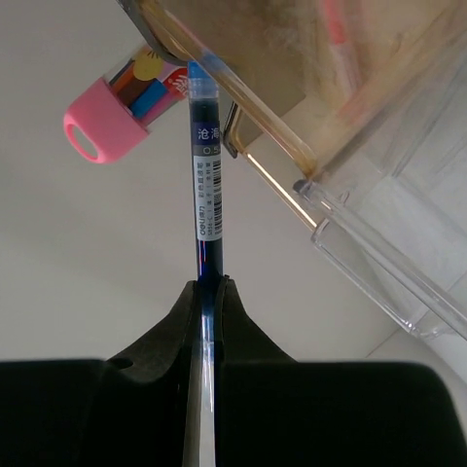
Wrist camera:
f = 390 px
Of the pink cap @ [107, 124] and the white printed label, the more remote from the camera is the pink cap.
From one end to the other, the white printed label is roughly 2.8 cm.
